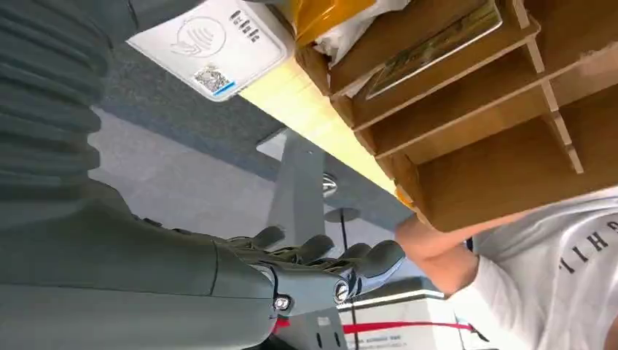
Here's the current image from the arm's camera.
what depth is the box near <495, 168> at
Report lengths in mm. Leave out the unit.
225
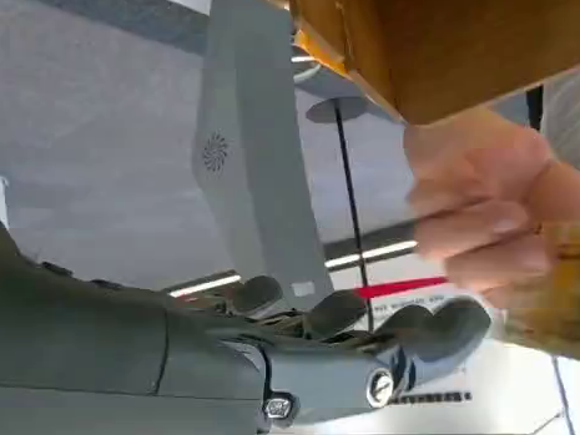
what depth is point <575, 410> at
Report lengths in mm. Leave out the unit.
4497
